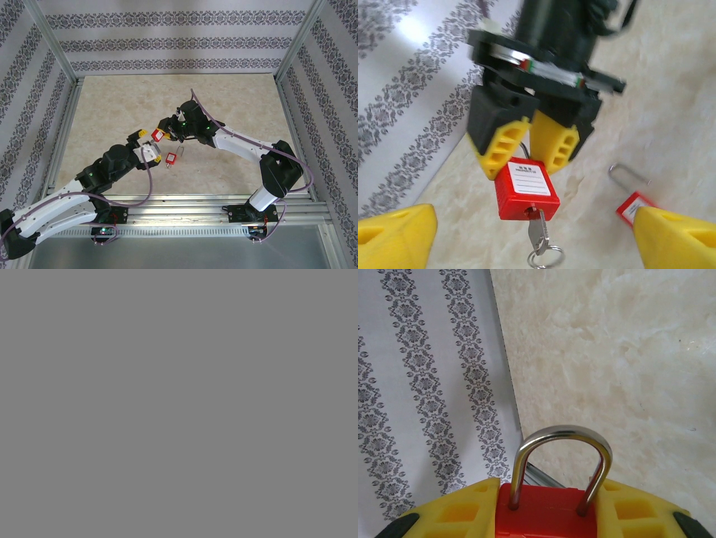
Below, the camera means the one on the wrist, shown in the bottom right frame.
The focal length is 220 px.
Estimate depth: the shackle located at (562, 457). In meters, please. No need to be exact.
It's 0.44 meters away.
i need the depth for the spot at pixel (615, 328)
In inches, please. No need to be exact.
10 inches.
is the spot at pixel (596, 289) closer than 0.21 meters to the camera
no
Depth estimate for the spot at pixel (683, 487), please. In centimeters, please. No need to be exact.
The spot at pixel (683, 487) sits about 23 centimeters away.
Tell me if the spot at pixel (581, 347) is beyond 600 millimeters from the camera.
no
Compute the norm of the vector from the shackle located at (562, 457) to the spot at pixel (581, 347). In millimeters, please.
Roughly 226 millimeters.
